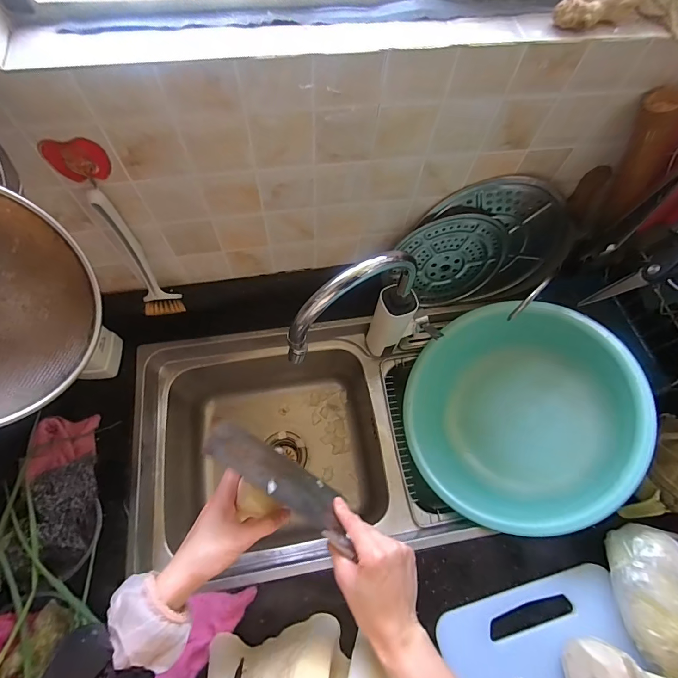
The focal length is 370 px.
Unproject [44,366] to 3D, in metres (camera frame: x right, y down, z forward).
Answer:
(-0.250, 0.023, 0.312)

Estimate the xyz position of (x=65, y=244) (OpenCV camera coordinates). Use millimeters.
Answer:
(-230, -79, 310)

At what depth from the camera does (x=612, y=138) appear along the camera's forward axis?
1.718 feet

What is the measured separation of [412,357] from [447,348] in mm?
72

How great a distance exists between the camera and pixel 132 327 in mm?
702

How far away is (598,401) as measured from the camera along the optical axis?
1.867ft

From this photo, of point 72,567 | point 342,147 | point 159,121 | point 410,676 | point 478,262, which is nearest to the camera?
point 410,676

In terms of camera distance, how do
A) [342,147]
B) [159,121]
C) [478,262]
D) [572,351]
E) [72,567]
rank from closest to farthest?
[159,121]
[342,147]
[72,567]
[572,351]
[478,262]

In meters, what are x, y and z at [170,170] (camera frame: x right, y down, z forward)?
(-0.206, -0.206, 0.448)

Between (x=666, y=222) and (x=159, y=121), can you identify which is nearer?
(x=159, y=121)

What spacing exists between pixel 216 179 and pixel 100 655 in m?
0.49

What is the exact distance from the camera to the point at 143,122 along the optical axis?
388 mm

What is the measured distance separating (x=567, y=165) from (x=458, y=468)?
1.751ft

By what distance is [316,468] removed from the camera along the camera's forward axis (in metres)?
0.86

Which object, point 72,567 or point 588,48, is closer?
point 588,48

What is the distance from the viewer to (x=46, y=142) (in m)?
0.39

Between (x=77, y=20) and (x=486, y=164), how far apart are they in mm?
495

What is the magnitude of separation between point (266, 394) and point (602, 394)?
67.1 centimetres

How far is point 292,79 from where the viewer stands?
0.38 meters

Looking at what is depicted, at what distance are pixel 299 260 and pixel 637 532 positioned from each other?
2.216 feet

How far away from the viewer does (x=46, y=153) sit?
40.1 centimetres

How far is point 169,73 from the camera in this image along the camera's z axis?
1.154ft

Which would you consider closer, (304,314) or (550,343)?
(304,314)
